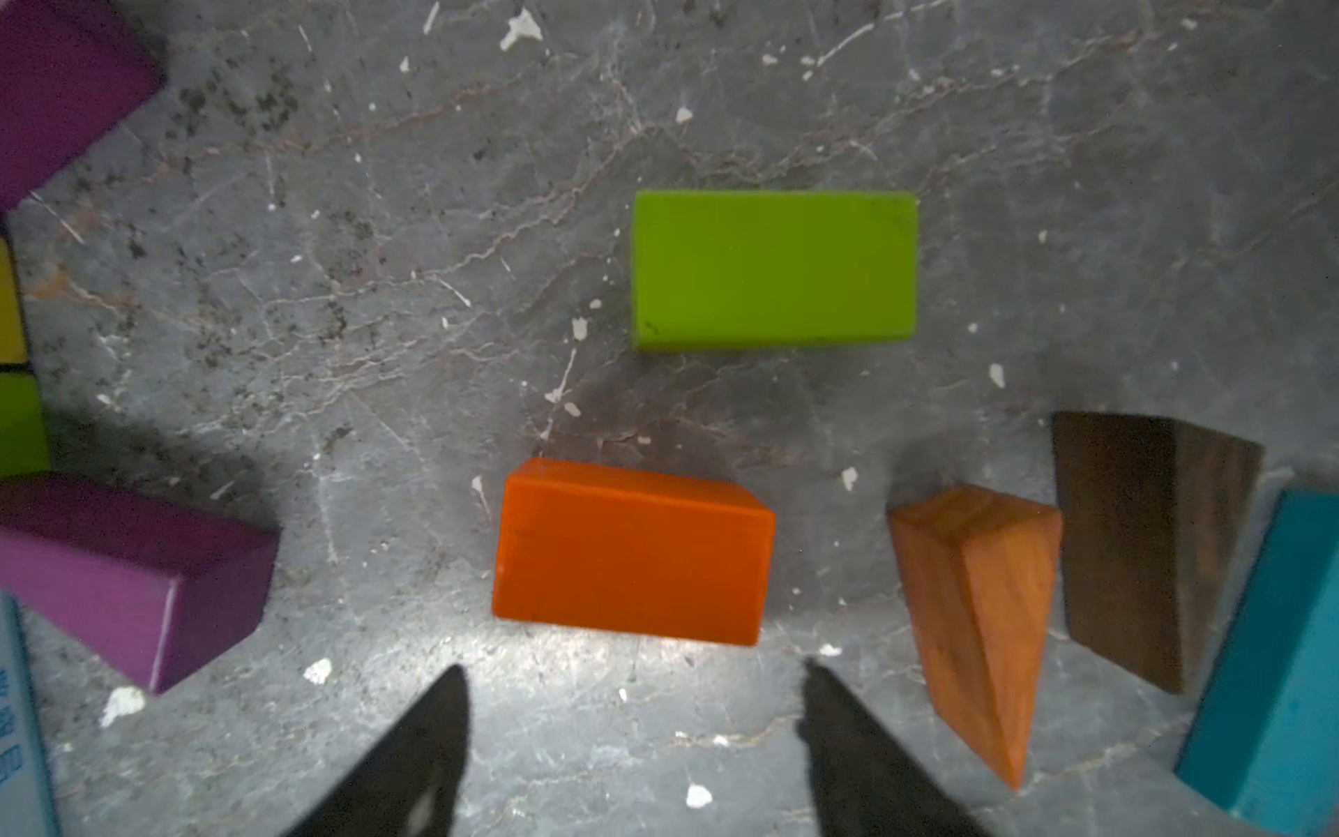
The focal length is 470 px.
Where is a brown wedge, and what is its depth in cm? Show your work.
Position in the image: (1144, 543)
Endpoints: (1097, 653), (1163, 417)
Apparent span = √((1163 − 1097)² + (653 − 417)²) = 245 px
Actual span ≈ 6.6 cm
Distance from the camera = focal length × actual span ÷ apparent span = 470 × 6.6 ÷ 245 = 12.7 cm
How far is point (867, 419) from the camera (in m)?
0.132
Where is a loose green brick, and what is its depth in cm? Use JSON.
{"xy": [775, 269], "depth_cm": 9.9}
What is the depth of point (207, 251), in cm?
11.9
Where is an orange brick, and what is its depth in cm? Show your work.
Position in the image: (630, 552)
Endpoints: (499, 536), (769, 567)
Apparent span = √((769 − 499)² + (567 − 536)²) = 272 px
Actual span ≈ 5.9 cm
Distance from the camera = focal length × actual span ÷ apparent span = 470 × 5.9 ÷ 272 = 10.2 cm
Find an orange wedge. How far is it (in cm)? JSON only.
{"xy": [978, 616], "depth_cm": 10.9}
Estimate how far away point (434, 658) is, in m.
0.129
